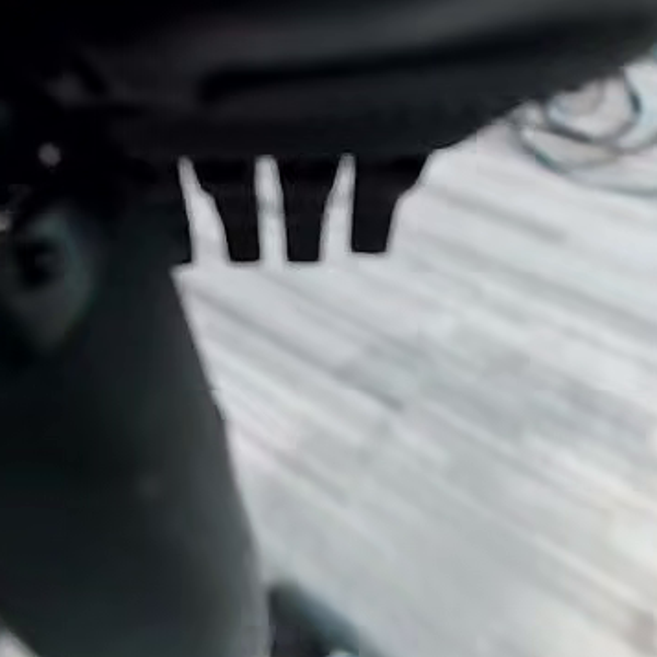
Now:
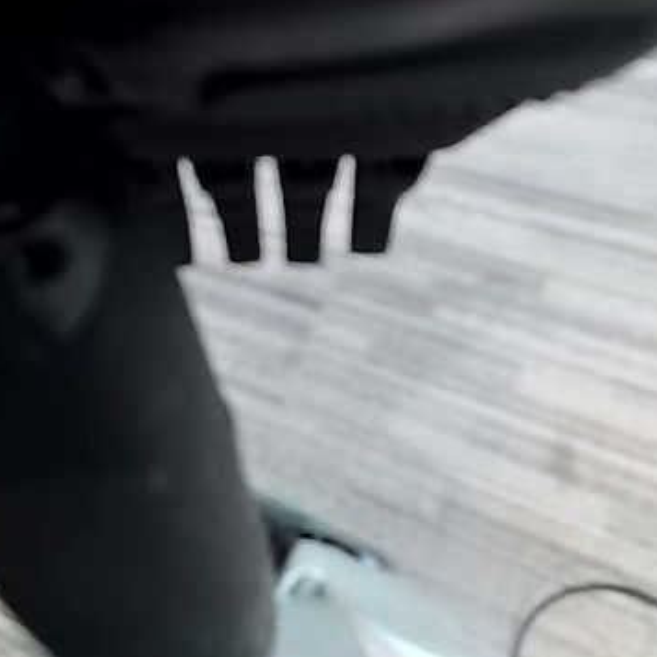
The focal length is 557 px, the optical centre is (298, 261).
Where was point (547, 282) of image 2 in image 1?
[656, 428]
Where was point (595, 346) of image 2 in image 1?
out of view
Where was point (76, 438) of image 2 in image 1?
on the gripper
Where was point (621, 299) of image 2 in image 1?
out of view
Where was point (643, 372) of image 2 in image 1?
out of view
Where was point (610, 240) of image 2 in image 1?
out of view
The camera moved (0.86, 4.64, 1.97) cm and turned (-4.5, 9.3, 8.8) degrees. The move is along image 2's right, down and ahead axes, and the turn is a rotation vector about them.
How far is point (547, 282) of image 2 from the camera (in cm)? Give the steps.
Match in image 1: (656, 428)
Lens distortion: small
With the camera's turn undone = (656, 428) rotated by (4.5, -9.3, -8.8) degrees = (551, 325)
Shift in y = 325 - 282 = 43 px
Pixels from centre = 325 - 261 = 64 px
Depth = (focal length * move down - pixels from centre * move ahead) / shift = (557 * 4.64 - 64 * 1.97) / 43 = (2584.48 - 126.08) / 43 = 2458.4 / 43 = 57.2 cm
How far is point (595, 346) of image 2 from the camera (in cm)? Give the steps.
Match in image 1: out of view, so can't triangulate
Estimated depth ≈ 54.2 cm
